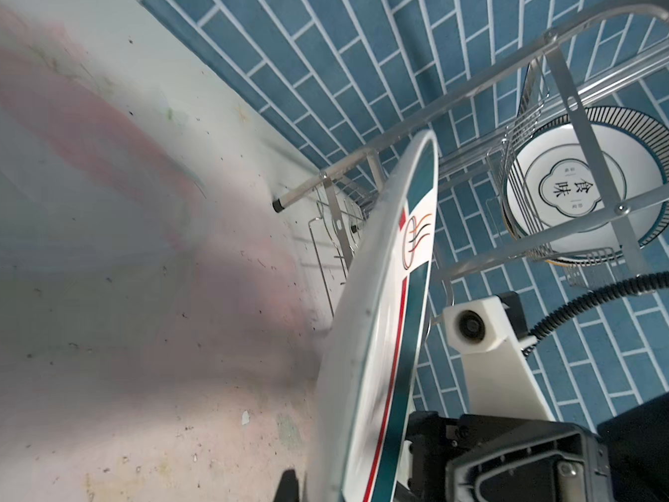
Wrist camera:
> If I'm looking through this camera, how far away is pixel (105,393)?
Its depth is about 18 centimeters.
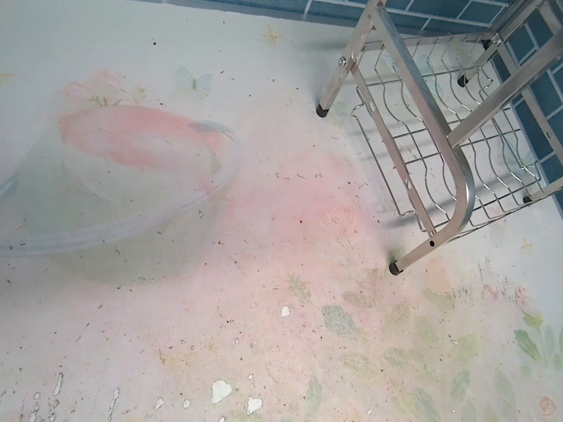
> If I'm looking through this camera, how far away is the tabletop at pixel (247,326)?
Its depth is about 34 centimeters.
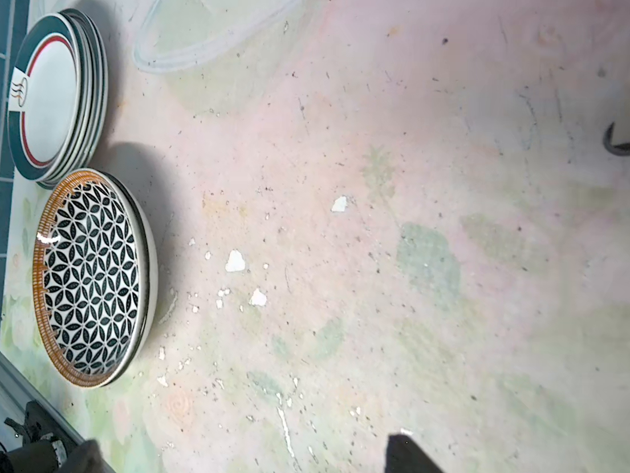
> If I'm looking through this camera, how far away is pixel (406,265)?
Its depth is about 25 centimeters.
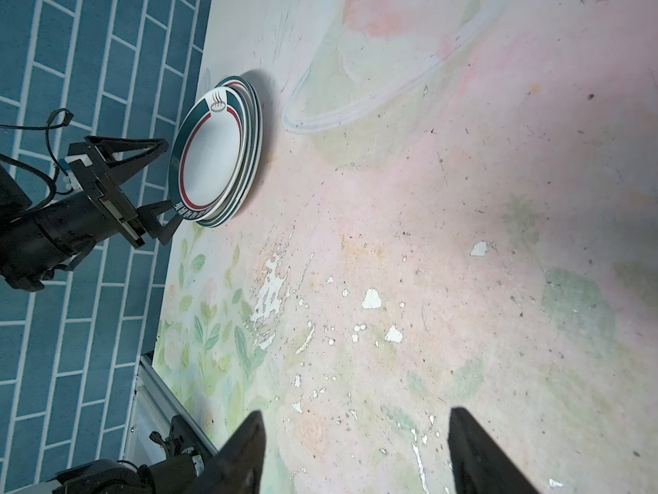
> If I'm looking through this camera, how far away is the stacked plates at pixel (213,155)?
Its depth is about 46 centimeters.
